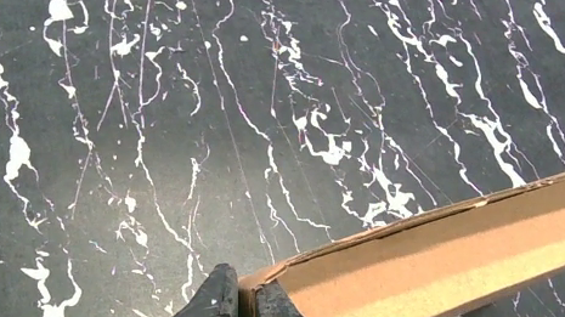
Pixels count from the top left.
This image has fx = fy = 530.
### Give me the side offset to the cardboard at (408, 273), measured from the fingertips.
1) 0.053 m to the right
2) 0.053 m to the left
1

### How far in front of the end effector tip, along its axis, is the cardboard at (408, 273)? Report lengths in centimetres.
1.5 cm.

